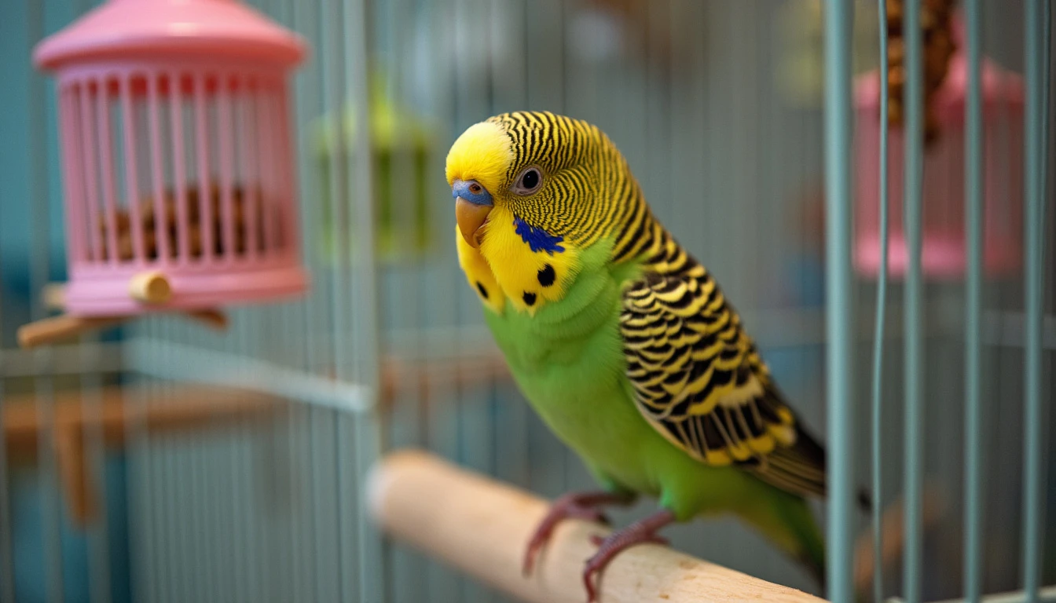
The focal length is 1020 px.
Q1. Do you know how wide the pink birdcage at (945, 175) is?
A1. Approximately 55 millimetres.

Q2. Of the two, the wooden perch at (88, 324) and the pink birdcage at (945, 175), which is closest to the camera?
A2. The wooden perch.

